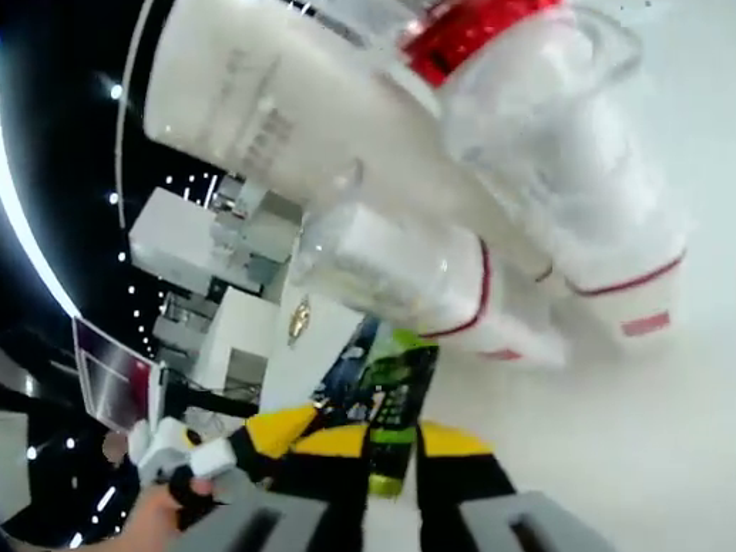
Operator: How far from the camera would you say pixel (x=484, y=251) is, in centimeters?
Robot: 7.1 cm
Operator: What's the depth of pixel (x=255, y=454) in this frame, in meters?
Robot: 0.151 m
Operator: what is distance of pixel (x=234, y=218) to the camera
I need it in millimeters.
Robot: 3669 mm
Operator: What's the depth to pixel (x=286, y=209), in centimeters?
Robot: 373.4 cm
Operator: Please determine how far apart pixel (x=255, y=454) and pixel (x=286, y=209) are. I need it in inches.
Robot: 151.3 in
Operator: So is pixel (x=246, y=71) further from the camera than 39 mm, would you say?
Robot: Yes
